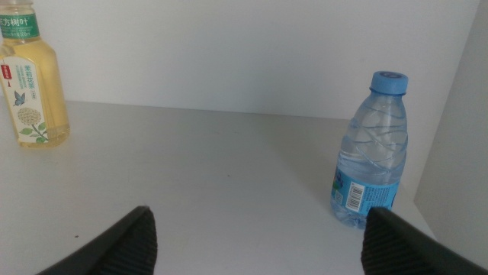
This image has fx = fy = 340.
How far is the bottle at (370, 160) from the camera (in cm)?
34.8
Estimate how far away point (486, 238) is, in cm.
51.0
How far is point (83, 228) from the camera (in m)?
0.352
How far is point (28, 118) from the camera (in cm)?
46.2
